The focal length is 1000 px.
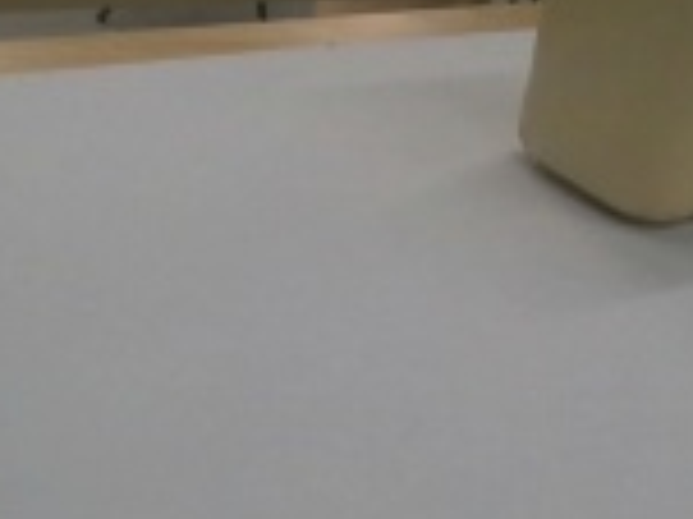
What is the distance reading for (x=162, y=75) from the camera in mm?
444

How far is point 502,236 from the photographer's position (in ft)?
1.154

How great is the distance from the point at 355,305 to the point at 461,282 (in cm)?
3.9

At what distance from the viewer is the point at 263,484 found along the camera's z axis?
0.228 metres

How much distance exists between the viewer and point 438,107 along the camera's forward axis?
1.486 ft

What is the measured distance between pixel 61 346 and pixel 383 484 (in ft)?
0.311

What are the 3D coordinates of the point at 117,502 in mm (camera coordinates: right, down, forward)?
(-51, 54, 217)

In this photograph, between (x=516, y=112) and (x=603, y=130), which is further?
(x=516, y=112)

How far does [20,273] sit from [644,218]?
0.715ft

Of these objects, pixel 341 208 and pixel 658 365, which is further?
pixel 341 208

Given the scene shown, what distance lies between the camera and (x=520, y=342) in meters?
0.295

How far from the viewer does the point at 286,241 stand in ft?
1.083

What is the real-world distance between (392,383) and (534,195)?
0.467 feet

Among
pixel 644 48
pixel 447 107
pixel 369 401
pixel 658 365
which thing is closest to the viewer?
pixel 369 401

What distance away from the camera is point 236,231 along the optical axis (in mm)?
332

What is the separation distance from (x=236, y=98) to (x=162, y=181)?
0.295 feet

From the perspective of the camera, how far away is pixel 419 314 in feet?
0.989

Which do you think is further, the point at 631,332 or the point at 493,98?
the point at 493,98

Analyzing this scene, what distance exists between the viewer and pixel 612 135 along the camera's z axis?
36.1cm

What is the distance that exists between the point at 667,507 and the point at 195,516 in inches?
4.51

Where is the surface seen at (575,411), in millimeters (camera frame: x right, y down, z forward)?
(62, 41, 268)

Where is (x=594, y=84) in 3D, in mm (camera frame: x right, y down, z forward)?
(88, -61, 363)

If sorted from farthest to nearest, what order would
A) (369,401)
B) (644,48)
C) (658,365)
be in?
1. (644,48)
2. (658,365)
3. (369,401)
